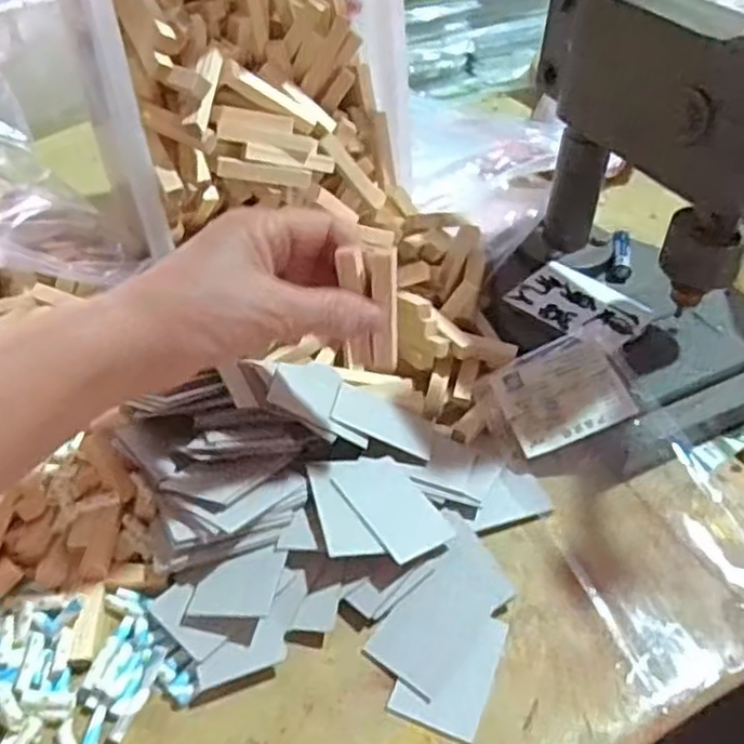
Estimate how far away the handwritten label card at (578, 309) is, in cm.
49.2
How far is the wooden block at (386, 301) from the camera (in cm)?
36.5
